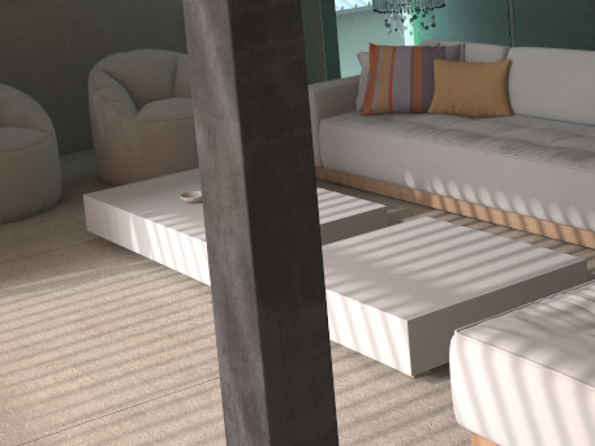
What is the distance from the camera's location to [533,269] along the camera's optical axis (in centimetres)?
453

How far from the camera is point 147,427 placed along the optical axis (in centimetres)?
402

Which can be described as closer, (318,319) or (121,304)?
(318,319)

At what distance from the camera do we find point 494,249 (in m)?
4.79

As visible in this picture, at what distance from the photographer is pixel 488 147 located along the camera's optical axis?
583 centimetres

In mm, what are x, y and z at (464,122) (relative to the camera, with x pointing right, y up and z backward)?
(914, 555, -6443)

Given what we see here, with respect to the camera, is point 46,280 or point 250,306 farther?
point 46,280

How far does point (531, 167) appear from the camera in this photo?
558 centimetres

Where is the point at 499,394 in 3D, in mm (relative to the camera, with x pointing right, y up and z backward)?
(567, -477, -3469)

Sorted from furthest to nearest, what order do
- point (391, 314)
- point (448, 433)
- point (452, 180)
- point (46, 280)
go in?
point (452, 180)
point (46, 280)
point (391, 314)
point (448, 433)

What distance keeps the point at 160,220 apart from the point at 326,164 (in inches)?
64.2

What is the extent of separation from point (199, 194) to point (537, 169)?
1653 millimetres

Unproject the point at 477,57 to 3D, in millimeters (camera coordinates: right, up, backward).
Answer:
(1048, 965, -6786)

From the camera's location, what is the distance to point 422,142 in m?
6.18

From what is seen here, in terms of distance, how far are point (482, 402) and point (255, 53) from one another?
2178 millimetres

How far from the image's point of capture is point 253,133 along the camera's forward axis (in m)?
1.60

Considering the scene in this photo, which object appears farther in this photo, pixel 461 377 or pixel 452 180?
pixel 452 180

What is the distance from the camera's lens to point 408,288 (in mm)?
4424

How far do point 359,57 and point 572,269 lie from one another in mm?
2918

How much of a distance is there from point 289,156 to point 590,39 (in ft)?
19.8

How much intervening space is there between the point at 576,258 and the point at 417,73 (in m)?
2.39

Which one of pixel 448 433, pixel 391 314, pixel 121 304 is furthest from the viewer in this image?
pixel 121 304

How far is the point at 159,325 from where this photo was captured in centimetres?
493
